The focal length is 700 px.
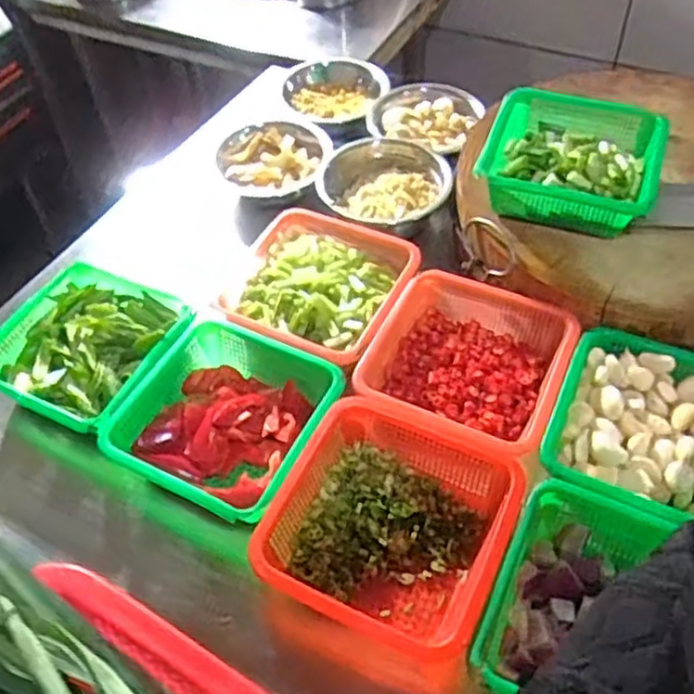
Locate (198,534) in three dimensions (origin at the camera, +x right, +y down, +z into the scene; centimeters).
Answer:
(-14.3, 18.0, 68.3)

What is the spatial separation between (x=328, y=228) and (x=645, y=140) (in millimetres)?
343

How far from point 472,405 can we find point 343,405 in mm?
128

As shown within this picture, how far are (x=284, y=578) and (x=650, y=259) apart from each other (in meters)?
0.460

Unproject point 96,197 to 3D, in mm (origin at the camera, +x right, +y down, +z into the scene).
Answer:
(-623, -372, 1736)

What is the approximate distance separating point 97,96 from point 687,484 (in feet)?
4.653

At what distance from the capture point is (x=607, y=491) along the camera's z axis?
1.846ft

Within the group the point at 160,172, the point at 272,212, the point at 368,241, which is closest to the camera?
the point at 368,241

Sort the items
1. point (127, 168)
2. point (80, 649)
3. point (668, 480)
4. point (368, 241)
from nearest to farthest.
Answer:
point (80, 649) → point (668, 480) → point (368, 241) → point (127, 168)

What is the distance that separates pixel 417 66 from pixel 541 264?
110.7cm

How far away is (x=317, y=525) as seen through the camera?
0.593 m

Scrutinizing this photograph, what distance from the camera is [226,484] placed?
633mm

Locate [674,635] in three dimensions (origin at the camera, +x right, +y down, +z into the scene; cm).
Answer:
(14.5, 12.7, 31.5)

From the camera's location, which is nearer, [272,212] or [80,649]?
[80,649]

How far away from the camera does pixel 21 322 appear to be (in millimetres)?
718

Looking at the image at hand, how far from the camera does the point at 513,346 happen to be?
69.8 cm

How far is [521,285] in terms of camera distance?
2.270 feet

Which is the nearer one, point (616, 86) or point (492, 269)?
point (492, 269)

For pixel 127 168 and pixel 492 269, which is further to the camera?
pixel 127 168

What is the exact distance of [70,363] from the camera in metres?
0.688

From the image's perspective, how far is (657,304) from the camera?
655mm

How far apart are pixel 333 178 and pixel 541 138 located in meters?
0.240

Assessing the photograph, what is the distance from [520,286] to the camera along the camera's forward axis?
2.276 feet
